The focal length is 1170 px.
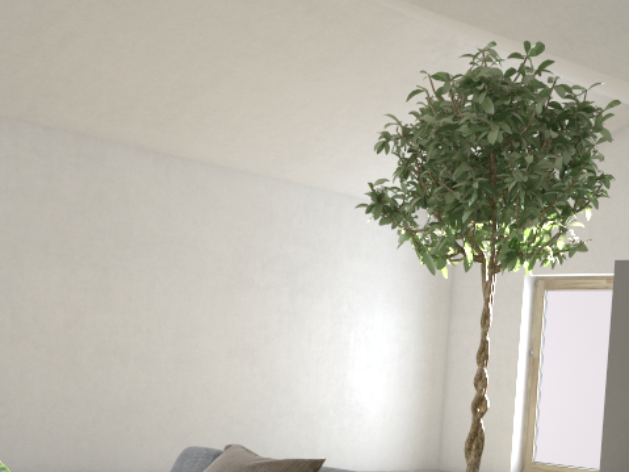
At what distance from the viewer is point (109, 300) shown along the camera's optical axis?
32.3 ft

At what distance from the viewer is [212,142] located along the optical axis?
1029cm

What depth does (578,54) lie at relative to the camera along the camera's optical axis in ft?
23.0

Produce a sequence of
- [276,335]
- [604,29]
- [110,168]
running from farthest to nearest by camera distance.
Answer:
1. [276,335]
2. [110,168]
3. [604,29]

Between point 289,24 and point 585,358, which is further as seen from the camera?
point 585,358

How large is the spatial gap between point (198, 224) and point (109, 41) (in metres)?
2.32

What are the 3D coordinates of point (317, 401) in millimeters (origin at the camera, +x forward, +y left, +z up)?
(11423, -23, -1629)

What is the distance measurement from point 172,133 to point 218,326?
1.80 metres

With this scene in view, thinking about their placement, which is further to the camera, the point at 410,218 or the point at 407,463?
the point at 407,463

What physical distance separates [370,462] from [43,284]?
416cm

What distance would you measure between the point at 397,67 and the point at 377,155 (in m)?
1.55

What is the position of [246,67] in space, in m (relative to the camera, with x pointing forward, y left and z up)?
(9.27, 0.52, 1.27)

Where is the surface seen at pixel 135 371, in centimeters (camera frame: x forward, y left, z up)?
(999, 153, -116)

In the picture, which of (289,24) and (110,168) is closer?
(289,24)

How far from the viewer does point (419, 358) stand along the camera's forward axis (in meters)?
12.5

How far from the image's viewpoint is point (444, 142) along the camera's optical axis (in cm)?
343

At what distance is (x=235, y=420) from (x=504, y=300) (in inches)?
132

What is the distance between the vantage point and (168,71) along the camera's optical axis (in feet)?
29.9

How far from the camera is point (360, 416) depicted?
11826mm

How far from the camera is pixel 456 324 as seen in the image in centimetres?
1275

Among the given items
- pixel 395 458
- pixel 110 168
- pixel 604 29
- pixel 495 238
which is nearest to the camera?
pixel 495 238

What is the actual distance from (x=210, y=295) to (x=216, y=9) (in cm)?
296

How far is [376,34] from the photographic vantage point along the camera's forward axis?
9176mm
